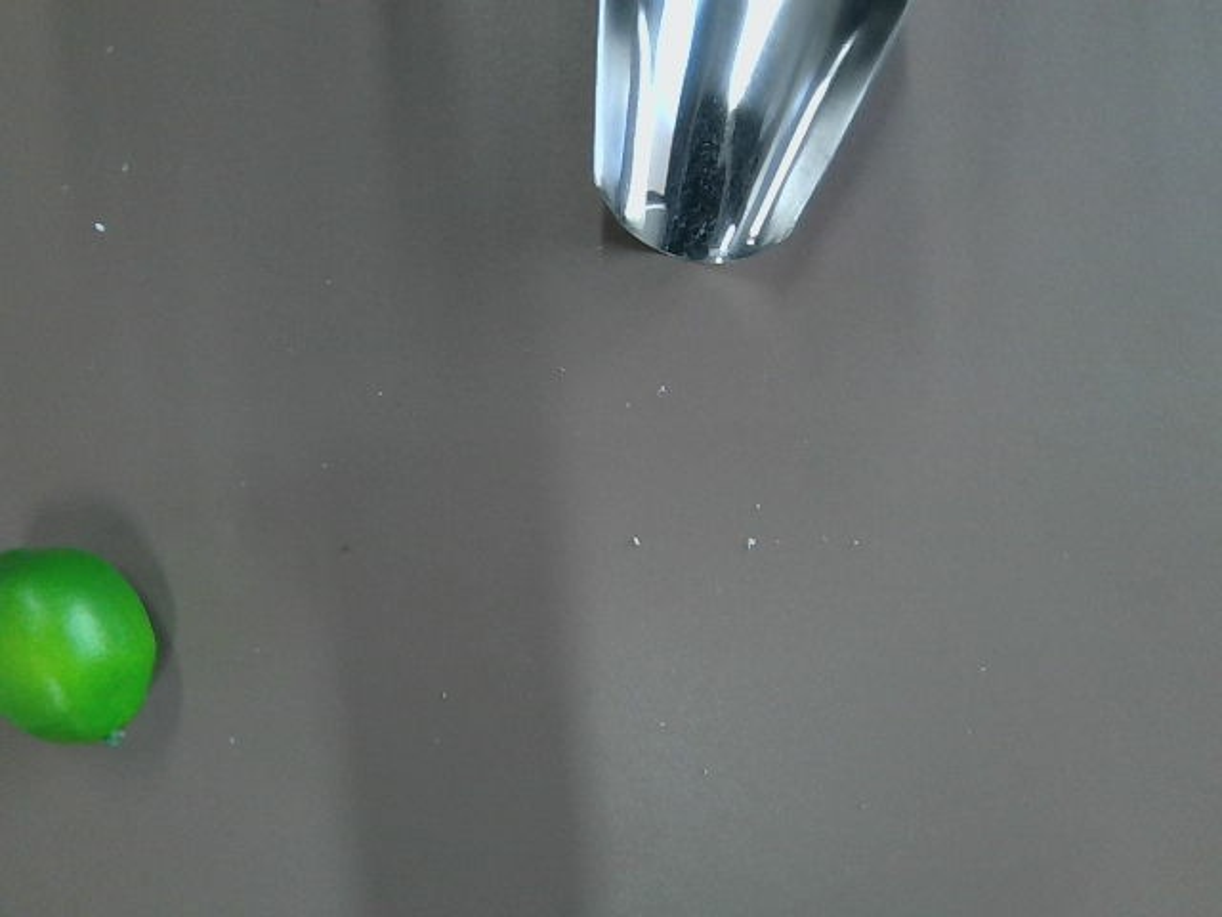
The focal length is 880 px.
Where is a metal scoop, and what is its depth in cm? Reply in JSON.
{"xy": [728, 96], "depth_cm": 28.4}
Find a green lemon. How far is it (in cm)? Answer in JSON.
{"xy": [79, 644], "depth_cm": 29.1}
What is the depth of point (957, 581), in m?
0.311
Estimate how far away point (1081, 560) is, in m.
0.308
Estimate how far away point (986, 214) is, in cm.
30.1
